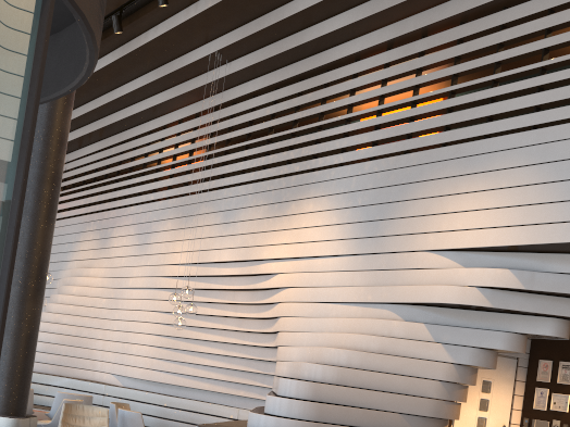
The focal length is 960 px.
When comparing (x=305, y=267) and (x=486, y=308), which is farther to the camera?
(x=305, y=267)

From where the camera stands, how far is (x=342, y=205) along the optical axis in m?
11.0

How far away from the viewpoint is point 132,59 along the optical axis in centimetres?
1447

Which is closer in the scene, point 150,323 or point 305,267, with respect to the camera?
point 305,267

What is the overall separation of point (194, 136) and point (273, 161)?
2.74 m

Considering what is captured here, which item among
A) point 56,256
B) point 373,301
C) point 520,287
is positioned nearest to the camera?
point 520,287

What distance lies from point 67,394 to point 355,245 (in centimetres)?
549

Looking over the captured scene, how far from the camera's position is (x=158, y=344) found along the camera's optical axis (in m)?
14.5

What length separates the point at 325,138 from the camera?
1167cm

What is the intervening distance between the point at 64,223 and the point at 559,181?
12639 millimetres

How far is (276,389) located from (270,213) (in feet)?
11.0

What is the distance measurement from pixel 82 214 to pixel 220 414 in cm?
636

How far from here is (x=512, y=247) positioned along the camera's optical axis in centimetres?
872

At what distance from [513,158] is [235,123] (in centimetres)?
571

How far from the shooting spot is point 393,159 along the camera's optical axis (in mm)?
10352

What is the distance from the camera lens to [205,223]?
1379 centimetres

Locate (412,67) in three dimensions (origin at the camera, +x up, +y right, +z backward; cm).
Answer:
(153, 135, -1049)

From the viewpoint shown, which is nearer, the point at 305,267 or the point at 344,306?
the point at 344,306

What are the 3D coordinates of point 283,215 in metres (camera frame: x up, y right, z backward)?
(-0.03, -0.02, -12.05)

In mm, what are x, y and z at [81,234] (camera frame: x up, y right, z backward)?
(-390, -3858, -18089)

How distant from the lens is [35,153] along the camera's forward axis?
9.26 m

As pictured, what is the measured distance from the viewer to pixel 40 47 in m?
2.61

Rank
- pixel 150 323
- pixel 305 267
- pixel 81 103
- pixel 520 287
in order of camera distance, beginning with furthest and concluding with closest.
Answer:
pixel 81 103 > pixel 150 323 > pixel 305 267 > pixel 520 287
